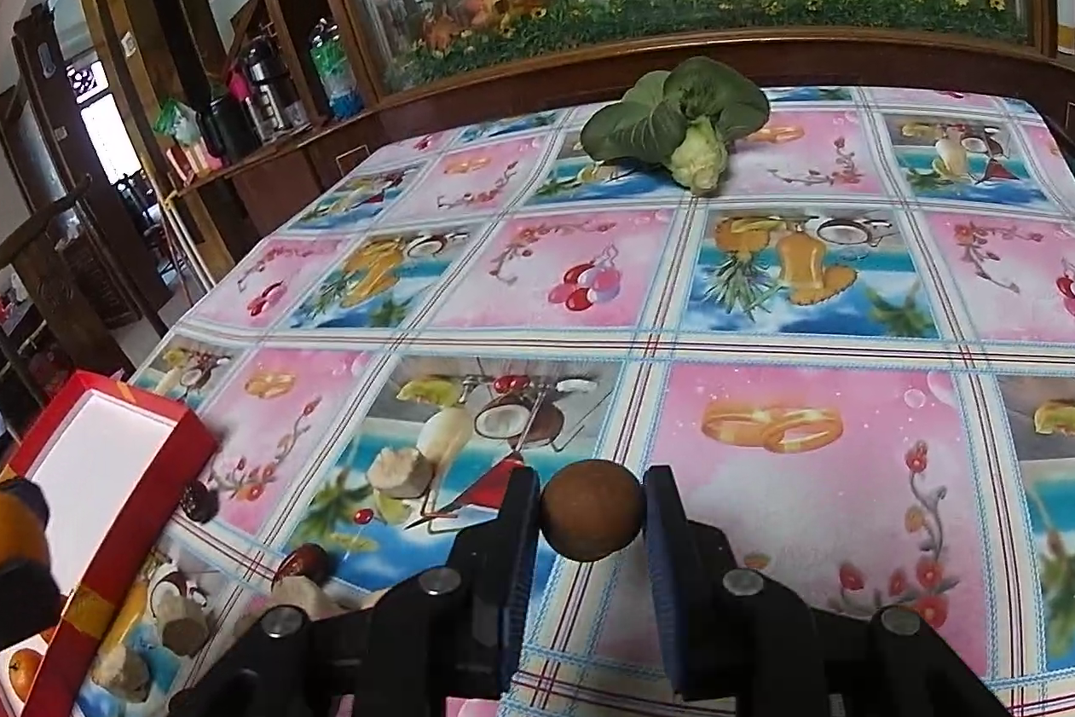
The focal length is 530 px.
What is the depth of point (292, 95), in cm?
144.2
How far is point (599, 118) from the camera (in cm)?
37.0
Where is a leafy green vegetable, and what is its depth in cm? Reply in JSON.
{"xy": [679, 118], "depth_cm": 32.8}
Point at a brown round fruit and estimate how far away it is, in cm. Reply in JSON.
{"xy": [594, 500], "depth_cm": 10.7}
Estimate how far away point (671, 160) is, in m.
0.341
